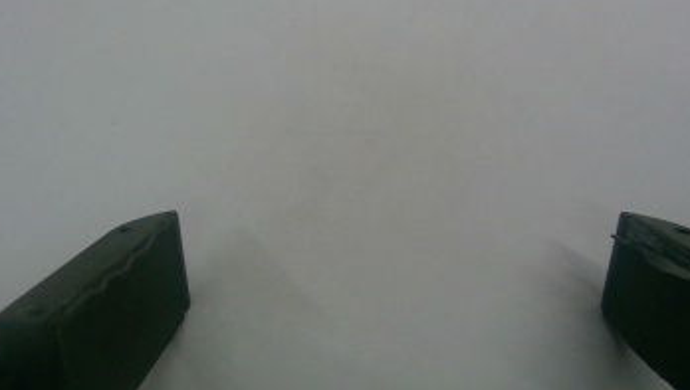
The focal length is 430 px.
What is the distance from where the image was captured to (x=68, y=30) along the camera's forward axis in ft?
0.450

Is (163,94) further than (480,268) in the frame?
Yes

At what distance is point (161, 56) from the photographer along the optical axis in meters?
0.131

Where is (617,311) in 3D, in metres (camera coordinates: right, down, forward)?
(0.055, 0.024, 0.085)

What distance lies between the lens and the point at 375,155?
0.373 feet

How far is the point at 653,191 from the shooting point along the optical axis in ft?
0.353

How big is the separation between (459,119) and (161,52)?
9.1cm

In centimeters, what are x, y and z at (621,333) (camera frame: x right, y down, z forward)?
(5.6, 2.8, 8.5)

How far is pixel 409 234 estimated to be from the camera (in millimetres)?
103

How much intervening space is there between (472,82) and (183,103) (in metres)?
0.083

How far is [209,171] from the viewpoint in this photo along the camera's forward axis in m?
0.112

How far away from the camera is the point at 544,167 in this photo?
11.1cm

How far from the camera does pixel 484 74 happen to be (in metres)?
0.126

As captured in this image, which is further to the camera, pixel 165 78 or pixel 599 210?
pixel 165 78

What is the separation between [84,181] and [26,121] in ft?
0.093

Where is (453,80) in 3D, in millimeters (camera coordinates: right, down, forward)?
(32, -33, 125)

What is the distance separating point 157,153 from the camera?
0.377 feet

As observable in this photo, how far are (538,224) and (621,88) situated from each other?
55mm

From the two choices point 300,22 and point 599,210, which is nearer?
point 599,210

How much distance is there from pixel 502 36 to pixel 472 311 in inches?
3.44

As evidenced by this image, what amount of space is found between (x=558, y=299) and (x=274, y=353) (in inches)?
2.52
